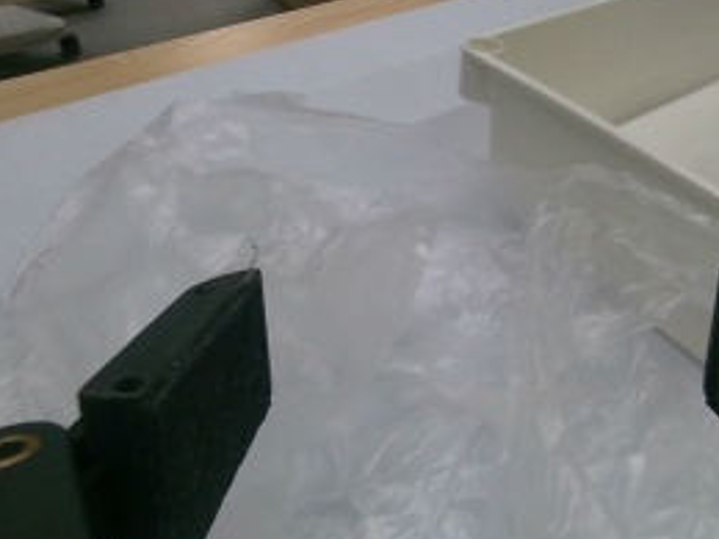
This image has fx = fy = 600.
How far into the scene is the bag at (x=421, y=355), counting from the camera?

Roughly 238 mm.

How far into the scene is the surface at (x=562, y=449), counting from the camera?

Roughly 200 mm.

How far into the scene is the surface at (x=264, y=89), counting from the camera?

Roughly 401 mm.

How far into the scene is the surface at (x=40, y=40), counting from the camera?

Roughly 1663 mm.

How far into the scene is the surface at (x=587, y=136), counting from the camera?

Roughly 226 mm.

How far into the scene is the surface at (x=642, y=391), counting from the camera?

Roughly 218 mm.

